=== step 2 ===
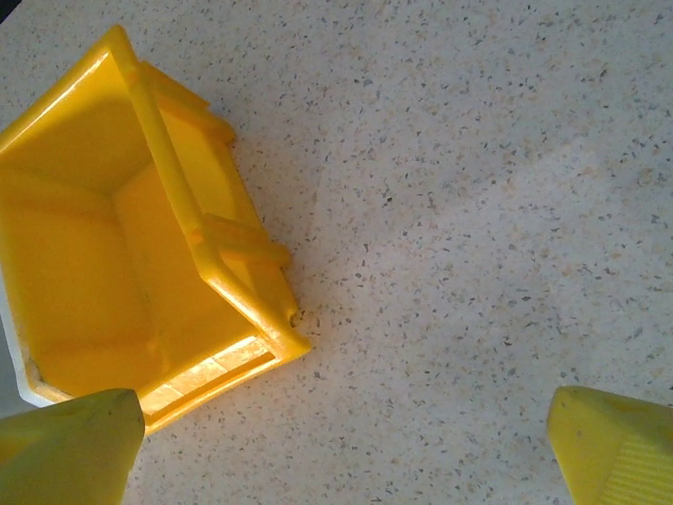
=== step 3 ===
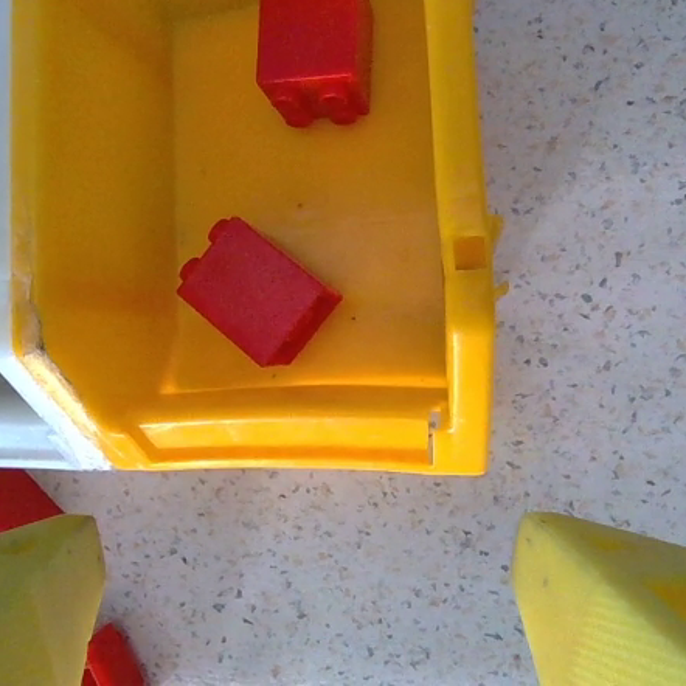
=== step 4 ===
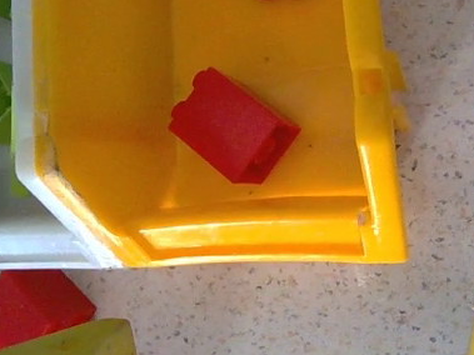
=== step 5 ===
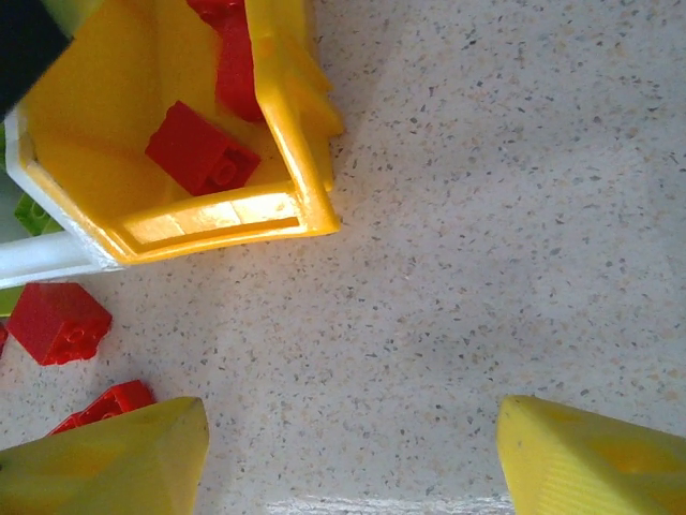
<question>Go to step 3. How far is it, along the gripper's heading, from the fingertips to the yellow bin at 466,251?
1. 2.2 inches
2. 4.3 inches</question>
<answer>1</answer>
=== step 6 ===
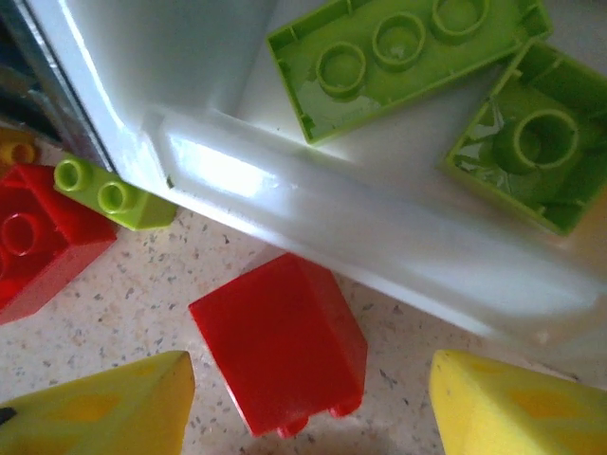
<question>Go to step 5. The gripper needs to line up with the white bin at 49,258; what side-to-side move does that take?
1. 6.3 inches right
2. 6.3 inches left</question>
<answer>2</answer>
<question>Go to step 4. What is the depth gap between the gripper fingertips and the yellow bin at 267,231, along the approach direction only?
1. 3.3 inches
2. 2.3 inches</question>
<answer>1</answer>
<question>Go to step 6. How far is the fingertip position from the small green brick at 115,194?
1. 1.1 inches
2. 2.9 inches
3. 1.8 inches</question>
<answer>2</answer>
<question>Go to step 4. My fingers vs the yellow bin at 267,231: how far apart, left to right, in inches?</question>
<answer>0.5 inches left</answer>
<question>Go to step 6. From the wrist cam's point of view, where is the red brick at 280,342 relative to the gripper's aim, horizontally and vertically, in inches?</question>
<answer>0.3 inches left and 0.3 inches up</answer>
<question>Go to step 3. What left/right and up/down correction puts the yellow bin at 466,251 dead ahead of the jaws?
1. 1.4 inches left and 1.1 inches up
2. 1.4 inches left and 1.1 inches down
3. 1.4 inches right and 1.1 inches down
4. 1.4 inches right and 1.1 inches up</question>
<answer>4</answer>
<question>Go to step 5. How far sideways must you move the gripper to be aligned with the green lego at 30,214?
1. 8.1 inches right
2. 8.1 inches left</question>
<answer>2</answer>
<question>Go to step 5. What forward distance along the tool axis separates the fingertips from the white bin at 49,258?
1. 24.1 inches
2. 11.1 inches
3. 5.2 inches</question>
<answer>3</answer>
